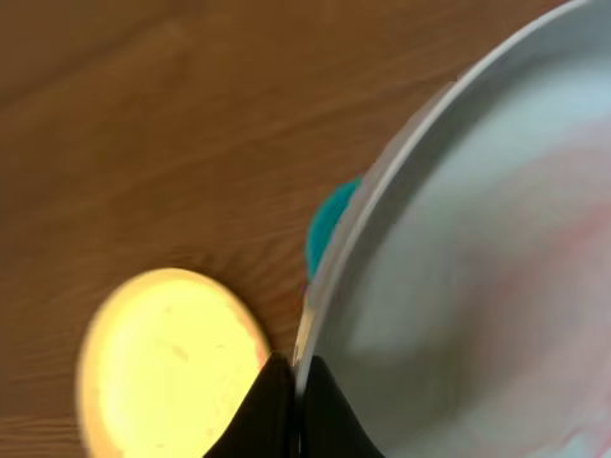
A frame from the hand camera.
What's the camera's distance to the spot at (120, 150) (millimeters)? 411 mm
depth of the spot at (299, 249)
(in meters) 0.313 m
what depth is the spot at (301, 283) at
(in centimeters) 30.8 cm
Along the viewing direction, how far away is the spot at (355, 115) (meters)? 0.314 m
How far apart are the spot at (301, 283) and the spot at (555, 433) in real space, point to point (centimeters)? 20.0 cm
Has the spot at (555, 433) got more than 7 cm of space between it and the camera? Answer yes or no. Yes
